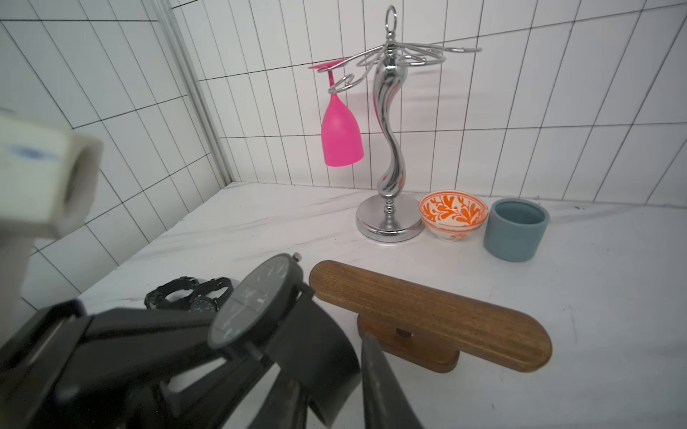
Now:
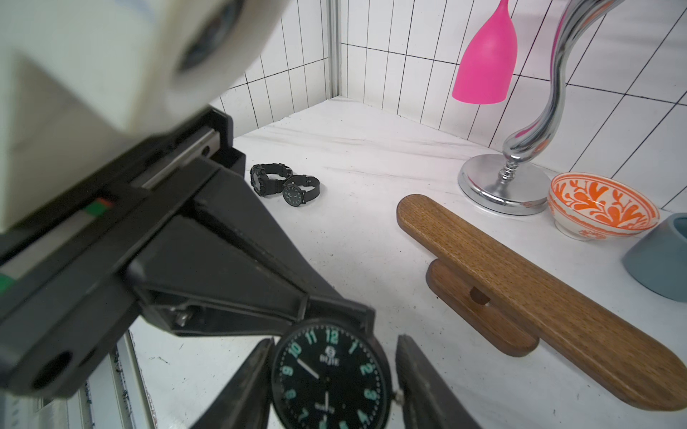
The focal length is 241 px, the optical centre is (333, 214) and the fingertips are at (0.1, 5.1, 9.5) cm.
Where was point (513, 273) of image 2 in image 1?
[415, 302]
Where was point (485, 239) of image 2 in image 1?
[386, 280]
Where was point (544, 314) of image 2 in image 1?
[447, 328]
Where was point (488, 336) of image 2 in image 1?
[424, 364]
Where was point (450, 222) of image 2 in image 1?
[356, 277]
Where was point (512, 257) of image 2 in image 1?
[410, 288]
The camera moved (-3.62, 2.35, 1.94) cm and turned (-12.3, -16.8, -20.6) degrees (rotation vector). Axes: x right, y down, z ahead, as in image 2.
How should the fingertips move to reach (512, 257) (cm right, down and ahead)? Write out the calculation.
In image 1: (410, 288)
Lens distortion: small
Without the rotation = (410, 288) rotated by (12.3, 16.8, 20.6) degrees = (464, 277)
Disparity in x = 464 - 512 = -48 px
Pixels from centre = 464 - 333 = 131 px
Depth = (focal length * move right - pixels from centre * move ahead) / disparity = (241 * (-3.62) - 131 * 1.94) / (-48) = (-872.42 - 254.14) / (-48) = -1126.56 / (-48) = 23.5 cm
Right of the camera ≈ 17.5 cm
Down from the camera ≈ 4.0 cm
From the fingertips = (right, down, depth) - fingertips = (17.5, 4.0, 23.5) - (0.1, 5.1, 9.5) = (17.4, -1.1, 14.0) cm
Between the fingers? no
